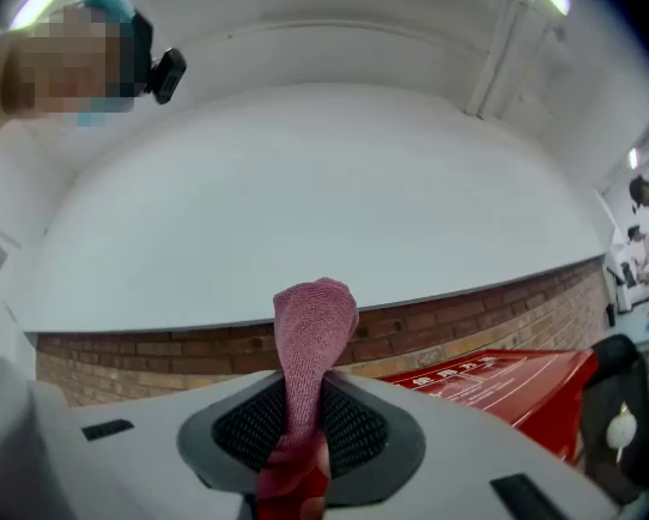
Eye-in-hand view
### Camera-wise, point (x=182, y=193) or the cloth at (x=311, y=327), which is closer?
cloth at (x=311, y=327)

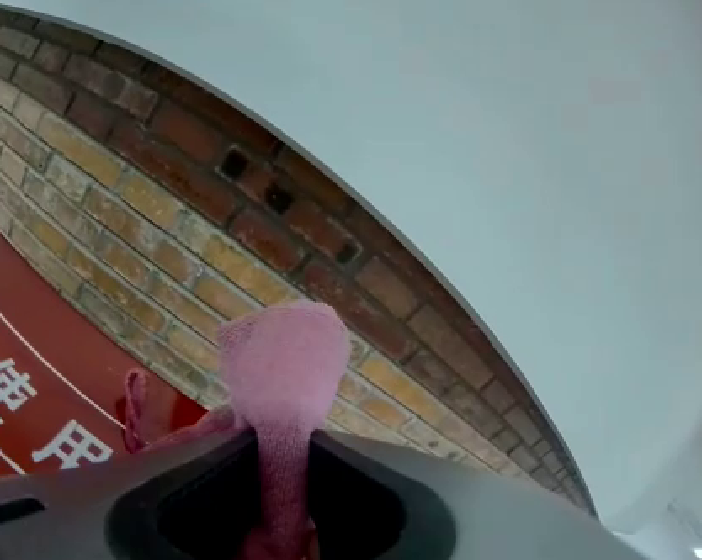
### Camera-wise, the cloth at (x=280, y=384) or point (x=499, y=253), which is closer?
cloth at (x=280, y=384)

